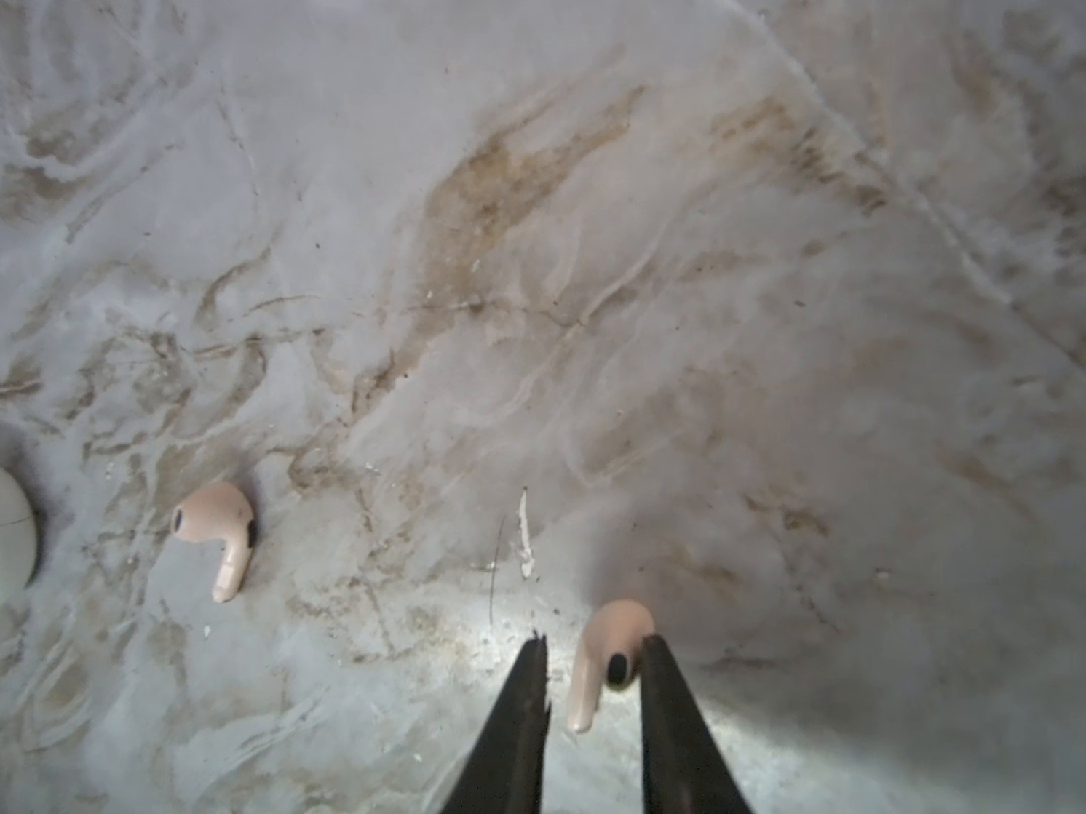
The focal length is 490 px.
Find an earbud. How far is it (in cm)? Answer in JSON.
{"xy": [214, 513], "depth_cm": 12.9}
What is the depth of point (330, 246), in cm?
12.7
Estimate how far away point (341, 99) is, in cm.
12.4
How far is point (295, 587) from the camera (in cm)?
13.6
